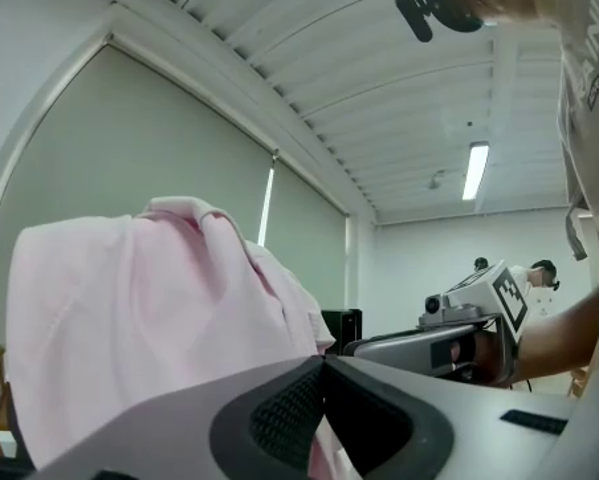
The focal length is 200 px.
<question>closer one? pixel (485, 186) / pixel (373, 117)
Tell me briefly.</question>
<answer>Pixel (373, 117) is closest.</answer>
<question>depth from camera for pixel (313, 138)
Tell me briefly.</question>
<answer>That's 216 cm.</answer>
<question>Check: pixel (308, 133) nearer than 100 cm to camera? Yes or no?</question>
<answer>No.</answer>
